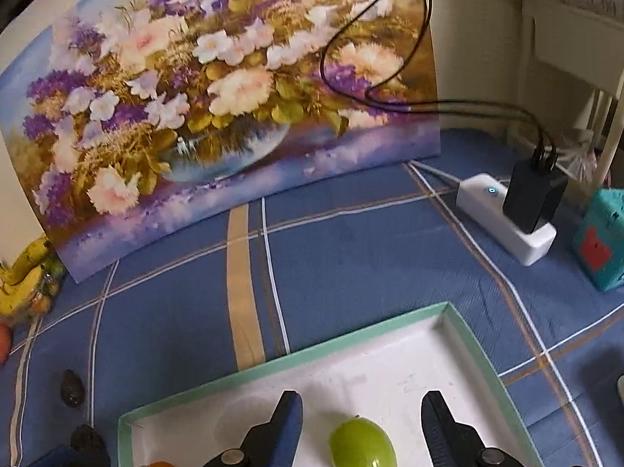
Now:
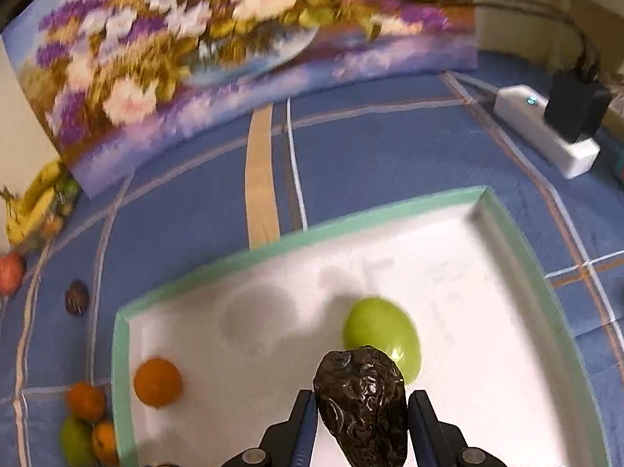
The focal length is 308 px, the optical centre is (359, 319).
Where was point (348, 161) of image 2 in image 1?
[321, 273]
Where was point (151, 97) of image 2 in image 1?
[133, 190]
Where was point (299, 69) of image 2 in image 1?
[272, 168]
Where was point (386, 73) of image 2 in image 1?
[354, 168]
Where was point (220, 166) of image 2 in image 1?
[202, 271]
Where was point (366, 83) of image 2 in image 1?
[336, 179]
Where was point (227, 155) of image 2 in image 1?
[207, 258]
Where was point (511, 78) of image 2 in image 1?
[472, 161]
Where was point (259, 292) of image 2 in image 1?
[248, 405]
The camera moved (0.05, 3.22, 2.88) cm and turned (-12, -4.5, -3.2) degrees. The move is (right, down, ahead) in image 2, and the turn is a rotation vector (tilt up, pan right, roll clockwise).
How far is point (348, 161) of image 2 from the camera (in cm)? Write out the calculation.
In image 1: (321, 273)
Lens distortion: too large to triangulate
Estimated depth ≈ 22.7 cm
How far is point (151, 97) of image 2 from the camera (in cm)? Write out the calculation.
In image 1: (133, 190)
Lens distortion: too large to triangulate
Estimated depth ≈ 22.6 cm
